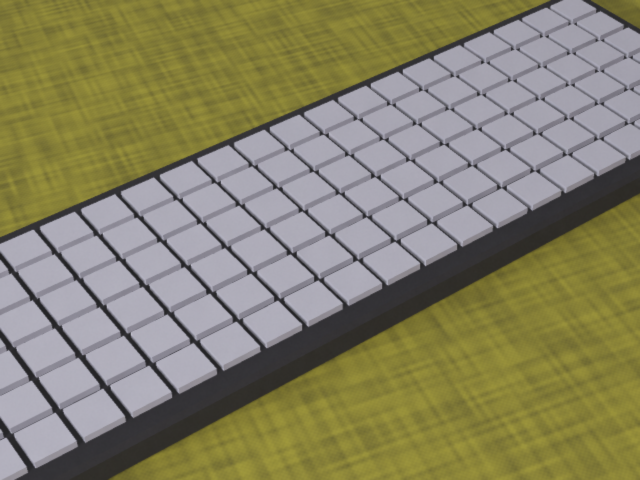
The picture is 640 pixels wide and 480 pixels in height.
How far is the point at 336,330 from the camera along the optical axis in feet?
1.609

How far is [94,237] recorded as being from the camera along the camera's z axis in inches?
20.81

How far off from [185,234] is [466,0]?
246mm

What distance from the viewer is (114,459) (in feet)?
1.478

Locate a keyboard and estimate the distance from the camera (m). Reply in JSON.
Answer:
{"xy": [306, 237], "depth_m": 0.526}

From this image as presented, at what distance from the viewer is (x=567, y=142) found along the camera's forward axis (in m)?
0.570

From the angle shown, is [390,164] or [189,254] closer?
[189,254]

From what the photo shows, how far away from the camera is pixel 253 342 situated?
48.2cm

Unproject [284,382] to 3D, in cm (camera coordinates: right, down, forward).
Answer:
(-1.3, 5.3, 48.6)

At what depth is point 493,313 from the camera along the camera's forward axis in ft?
1.690

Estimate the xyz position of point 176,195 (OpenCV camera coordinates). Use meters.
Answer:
(-0.061, -0.019, 0.552)

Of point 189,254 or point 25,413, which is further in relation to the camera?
point 189,254

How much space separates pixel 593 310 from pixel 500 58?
0.158 m

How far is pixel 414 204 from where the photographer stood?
54.2 centimetres

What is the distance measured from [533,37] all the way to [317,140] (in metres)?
0.133

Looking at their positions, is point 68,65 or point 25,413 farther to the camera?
point 68,65

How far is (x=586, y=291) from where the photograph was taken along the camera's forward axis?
20.61 inches

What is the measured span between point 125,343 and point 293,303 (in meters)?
0.065
